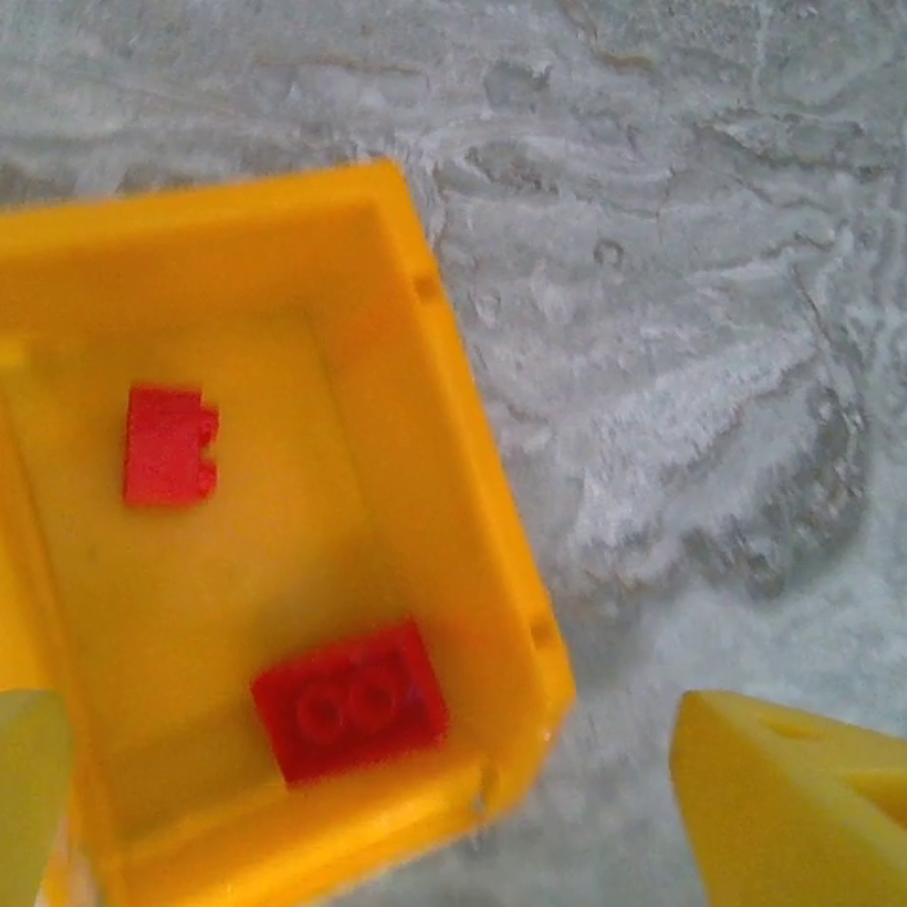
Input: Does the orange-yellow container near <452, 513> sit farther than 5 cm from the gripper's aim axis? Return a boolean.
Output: false
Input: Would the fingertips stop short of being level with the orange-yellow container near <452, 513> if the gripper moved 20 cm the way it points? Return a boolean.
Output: false
